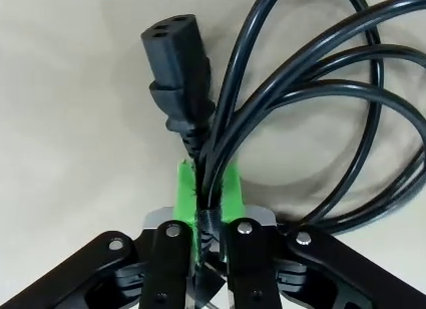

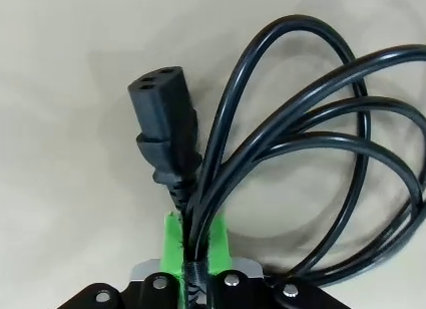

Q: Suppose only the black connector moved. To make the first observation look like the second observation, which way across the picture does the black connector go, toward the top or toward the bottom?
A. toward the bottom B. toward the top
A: A
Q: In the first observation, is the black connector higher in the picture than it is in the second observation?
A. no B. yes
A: B
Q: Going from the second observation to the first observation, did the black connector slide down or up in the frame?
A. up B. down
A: A
